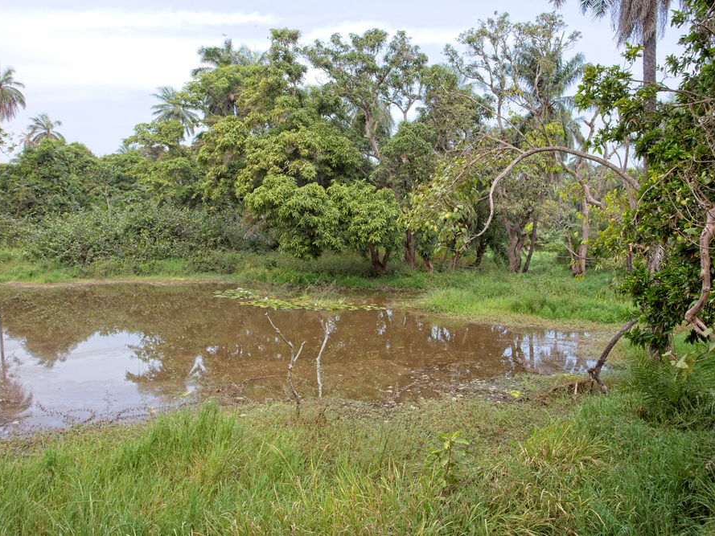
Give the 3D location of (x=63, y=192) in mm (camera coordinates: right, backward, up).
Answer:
(-16191, -26780, 4171)

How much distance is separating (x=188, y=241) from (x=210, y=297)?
257 inches

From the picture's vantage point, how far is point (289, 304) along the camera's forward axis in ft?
44.1

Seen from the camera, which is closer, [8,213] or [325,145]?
[325,145]

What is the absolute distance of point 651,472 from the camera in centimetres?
349

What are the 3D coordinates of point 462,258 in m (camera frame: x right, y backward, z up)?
(4.89, -22.07, 0.46)

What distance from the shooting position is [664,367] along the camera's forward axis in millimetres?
5267

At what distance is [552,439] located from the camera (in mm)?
4043

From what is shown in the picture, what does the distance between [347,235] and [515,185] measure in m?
6.59

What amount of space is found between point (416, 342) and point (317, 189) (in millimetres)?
7334

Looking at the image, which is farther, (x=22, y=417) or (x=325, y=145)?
(x=325, y=145)

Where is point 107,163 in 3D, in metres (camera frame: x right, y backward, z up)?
(-15.82, -30.71, 6.63)

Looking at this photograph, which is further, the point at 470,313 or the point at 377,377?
the point at 470,313

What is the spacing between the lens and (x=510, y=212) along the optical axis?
18.3 metres

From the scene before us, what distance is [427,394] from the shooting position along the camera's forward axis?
673 centimetres

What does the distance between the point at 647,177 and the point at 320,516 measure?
4.03 m

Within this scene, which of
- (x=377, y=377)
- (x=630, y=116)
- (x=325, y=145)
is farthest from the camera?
(x=325, y=145)

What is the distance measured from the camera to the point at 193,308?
13.4m

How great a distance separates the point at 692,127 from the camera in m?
4.07

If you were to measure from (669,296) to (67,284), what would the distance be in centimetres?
1833

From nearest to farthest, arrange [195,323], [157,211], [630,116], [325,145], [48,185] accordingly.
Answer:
[630,116] → [195,323] → [325,145] → [157,211] → [48,185]

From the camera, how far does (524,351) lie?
9.28 m

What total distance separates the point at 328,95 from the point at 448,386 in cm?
1323
